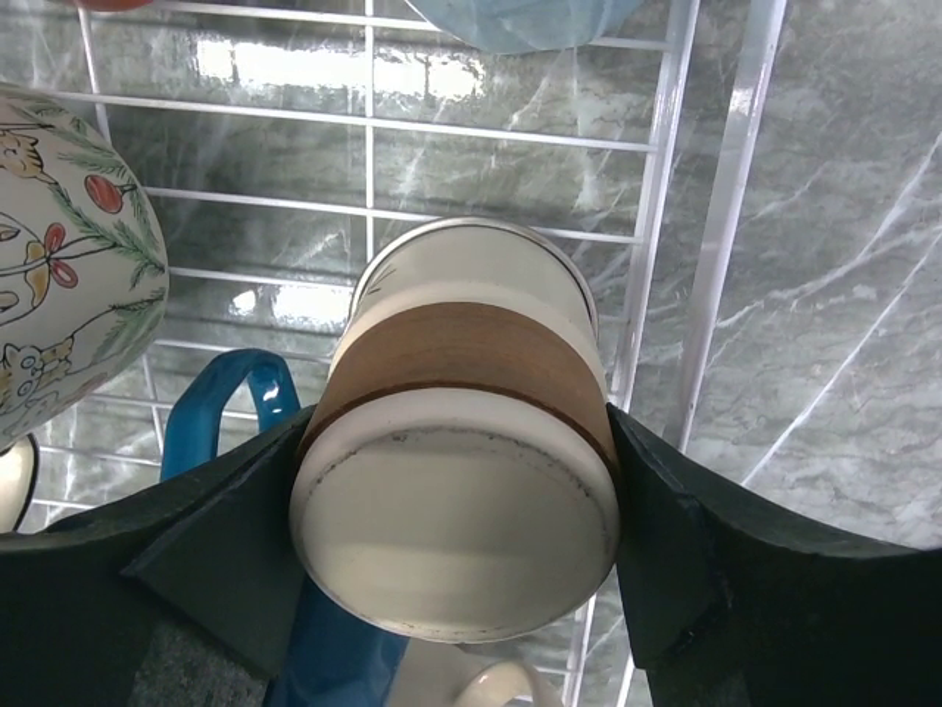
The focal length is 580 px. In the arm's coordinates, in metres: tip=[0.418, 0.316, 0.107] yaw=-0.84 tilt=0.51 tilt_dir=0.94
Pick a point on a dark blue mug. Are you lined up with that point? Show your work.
Dark blue mug: pixel (342, 663)
Spot straight below the gripper: (461, 421)
Offset right in the image ~ -0.024 m
Offset up in the image ~ -0.047 m
Image right, in the arm's axes = (cos(yaw), sin(yaw)) = (cos(-0.84), sin(-0.84)) = (0.667, -0.745)
Image up, in the arm's axes = (-sin(yaw), cos(yaw)) = (0.745, 0.667)
Move = offset right * image right + offset up * image up = -0.024 * (0.667, -0.745) + (-0.047) * (0.745, 0.667) = (-0.051, -0.013) m
Goal = tip + move = (0.418, 0.316) + (-0.051, -0.013) = (0.367, 0.303) m
Distance to move = sqrt((-0.051)**2 + (-0.013)**2) = 0.053 m
Lined up (within 0.02 m)? 0.053 >= 0.02, so no
